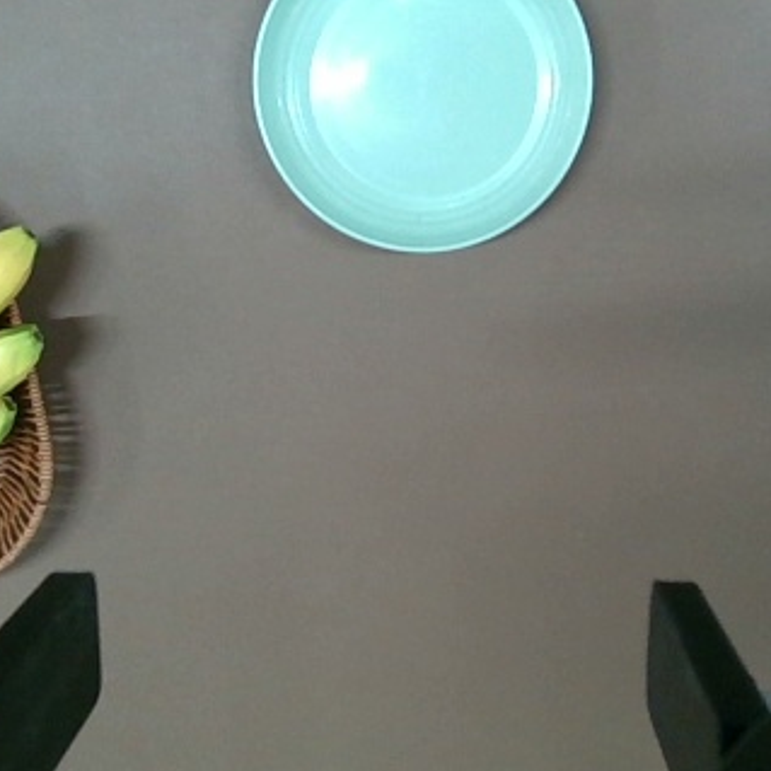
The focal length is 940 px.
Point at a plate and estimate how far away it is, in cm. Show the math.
Pixel: (424, 61)
Opposite edges: (254, 80), (590, 80)
Size in pixels = 590 - 254 = 336 px
True size ≈ 19.8 cm
Depth = focal length × true size / size in pixels = 940 × 19.8 / 336 = 55.4 cm
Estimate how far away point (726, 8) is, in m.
0.56
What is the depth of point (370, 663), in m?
0.64
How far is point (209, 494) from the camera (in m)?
0.62
